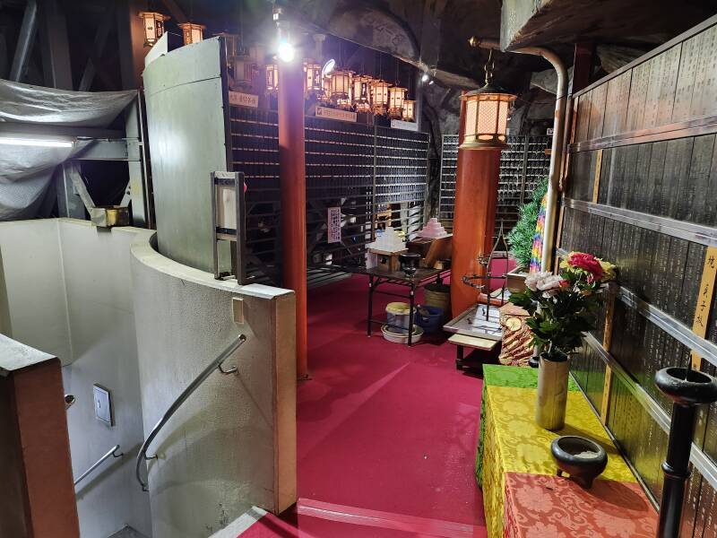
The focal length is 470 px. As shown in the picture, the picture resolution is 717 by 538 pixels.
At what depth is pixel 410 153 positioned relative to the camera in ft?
38.6

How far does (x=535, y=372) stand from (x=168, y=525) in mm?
3386

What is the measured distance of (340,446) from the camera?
421 cm

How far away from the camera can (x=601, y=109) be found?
274 centimetres

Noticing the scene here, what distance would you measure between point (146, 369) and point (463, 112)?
5.03 m

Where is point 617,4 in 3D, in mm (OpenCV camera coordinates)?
(1245, -1267, 2238)

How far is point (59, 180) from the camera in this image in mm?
7289

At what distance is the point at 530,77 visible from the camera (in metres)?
8.32

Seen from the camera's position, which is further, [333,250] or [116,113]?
[333,250]

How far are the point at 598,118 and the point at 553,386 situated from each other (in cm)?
161

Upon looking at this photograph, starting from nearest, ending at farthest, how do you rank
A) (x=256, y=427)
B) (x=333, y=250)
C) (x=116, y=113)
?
(x=256, y=427), (x=116, y=113), (x=333, y=250)

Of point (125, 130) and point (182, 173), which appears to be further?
point (125, 130)

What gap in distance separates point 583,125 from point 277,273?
5130 millimetres

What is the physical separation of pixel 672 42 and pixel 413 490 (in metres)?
3.26

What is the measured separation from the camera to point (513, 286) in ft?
21.7

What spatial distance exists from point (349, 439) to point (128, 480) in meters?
3.90

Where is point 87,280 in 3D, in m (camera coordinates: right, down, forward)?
(-3.82, 0.16, 6.57)

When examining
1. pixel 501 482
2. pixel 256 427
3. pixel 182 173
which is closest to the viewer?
pixel 501 482

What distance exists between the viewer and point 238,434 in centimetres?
320

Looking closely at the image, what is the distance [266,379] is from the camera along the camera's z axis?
293 cm

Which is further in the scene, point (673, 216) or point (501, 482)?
point (501, 482)

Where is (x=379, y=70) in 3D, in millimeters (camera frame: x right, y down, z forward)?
(522, -4919, 11555)

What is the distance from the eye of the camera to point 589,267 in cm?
234
